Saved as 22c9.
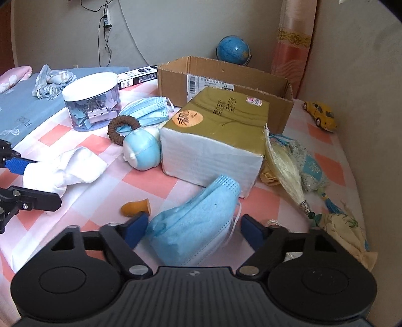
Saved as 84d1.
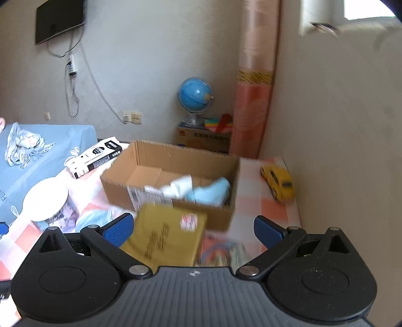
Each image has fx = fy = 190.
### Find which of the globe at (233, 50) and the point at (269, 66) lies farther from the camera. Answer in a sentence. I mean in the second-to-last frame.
Comparing how far the globe at (233, 50) and the point at (269, 66) are from the camera, the farther is the point at (269, 66).

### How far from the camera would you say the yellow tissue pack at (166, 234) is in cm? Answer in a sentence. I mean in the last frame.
The yellow tissue pack at (166, 234) has a depth from the camera of 22.2 cm.

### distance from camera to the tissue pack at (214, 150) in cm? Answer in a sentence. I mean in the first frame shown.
Relative to the camera, the tissue pack at (214, 150) sits at a depth of 16.0 cm.

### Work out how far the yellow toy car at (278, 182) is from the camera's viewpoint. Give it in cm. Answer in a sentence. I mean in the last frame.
The yellow toy car at (278, 182) sits 36.1 cm from the camera.

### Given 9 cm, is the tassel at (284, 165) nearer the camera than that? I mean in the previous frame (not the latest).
No.

